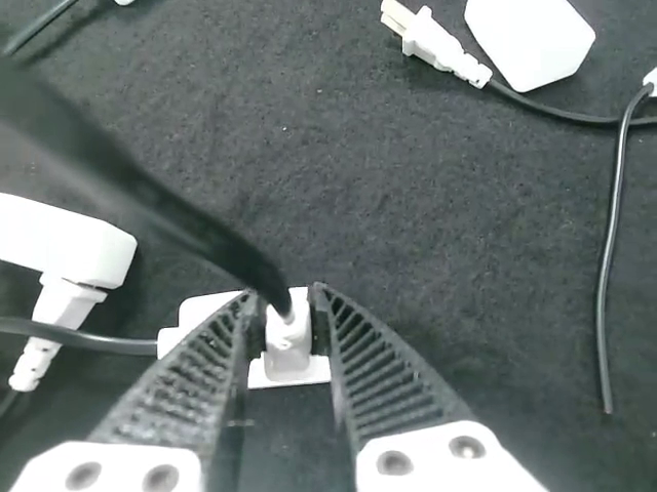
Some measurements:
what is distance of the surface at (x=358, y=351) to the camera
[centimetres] 10.4 centimetres
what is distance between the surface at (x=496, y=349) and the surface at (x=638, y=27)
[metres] 0.159 metres
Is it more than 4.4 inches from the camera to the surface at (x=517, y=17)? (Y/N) Y
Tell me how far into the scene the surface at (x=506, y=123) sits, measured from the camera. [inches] 7.4 inches
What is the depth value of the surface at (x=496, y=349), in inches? 6.2 inches
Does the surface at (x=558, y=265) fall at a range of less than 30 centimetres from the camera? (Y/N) Y
